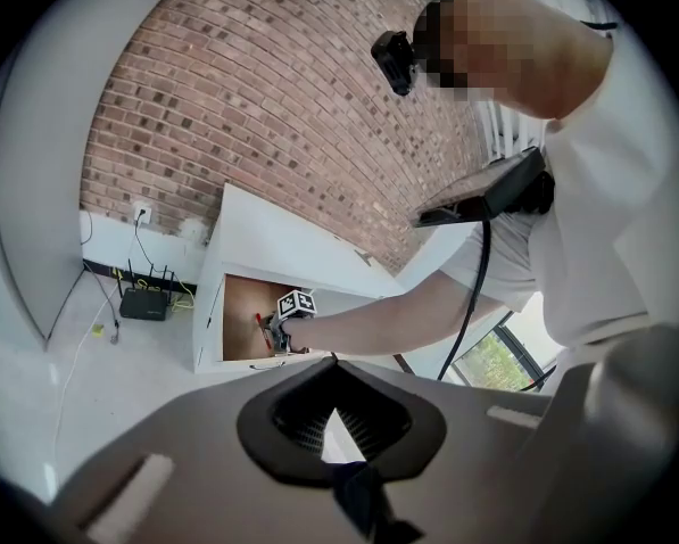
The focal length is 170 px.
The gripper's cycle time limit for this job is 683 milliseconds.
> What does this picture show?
A person in a white top reaches into an open white cabinet or drawer in a room with a brick wall, seen from above a dark gripper.
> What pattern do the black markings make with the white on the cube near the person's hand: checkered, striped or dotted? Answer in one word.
Checkered
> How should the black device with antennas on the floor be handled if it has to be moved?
Hold its body, minding the antennas and cables.
> Between the point at (248,319) and the spot at (386,125), which is nearer the lens?
point at (248,319)
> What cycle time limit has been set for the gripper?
The gripper's cycle time limit is 683 milliseconds.
